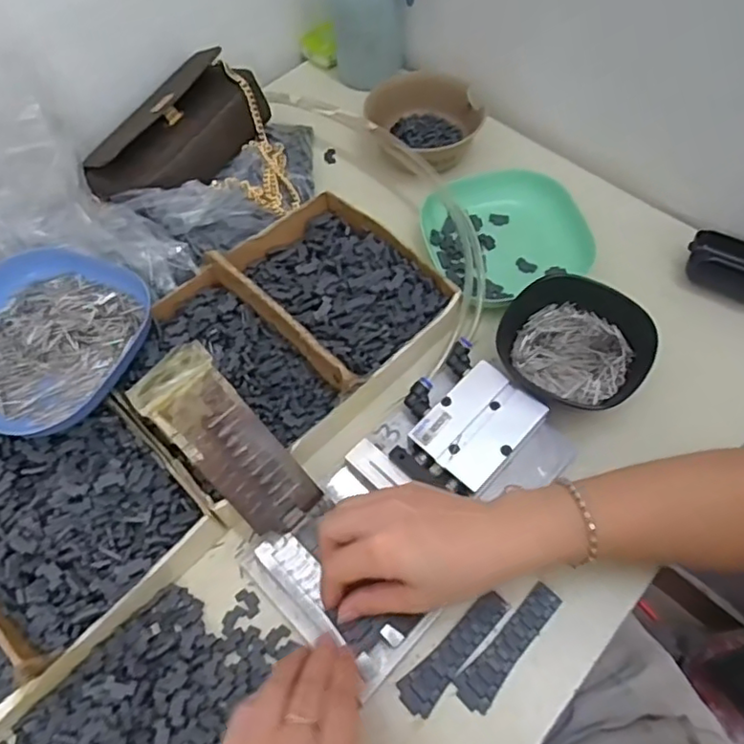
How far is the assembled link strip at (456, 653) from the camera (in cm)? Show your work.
Edges: (496, 592), (407, 710)
Actual size ~ 9.3 cm
Size in the image = sqrt((496 - 407)**2 + (710 - 592)**2) = 148 px
Focal length ~ 620 px
Distance from the camera = focal length * actual size / size in the image = 620 * 9.3 / 148 = 39.0 cm
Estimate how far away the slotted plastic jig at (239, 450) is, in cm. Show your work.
Edges: (158, 361), (299, 529)
Actual size ~ 14.4 cm
Size in the image = sqrt((299 - 158)**2 + (529 - 361)**2) = 219 px
Distance from the camera = focal length * actual size / size in the image = 620 * 14.4 / 219 = 40.8 cm
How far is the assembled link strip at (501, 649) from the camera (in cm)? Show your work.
Edges: (547, 586), (464, 705)
Actual size ~ 9.2 cm
Size in the image = sqrt((547 - 464)**2 + (705 - 586)**2) = 145 px
Distance from the camera = focal length * actual size / size in the image = 620 * 9.2 / 145 = 39.3 cm
